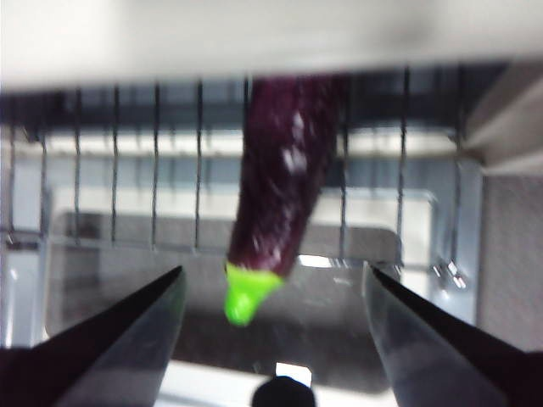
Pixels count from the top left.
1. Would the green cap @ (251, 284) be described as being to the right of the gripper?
no
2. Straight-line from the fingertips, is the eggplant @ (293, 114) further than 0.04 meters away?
yes
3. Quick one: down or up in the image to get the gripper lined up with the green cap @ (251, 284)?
down
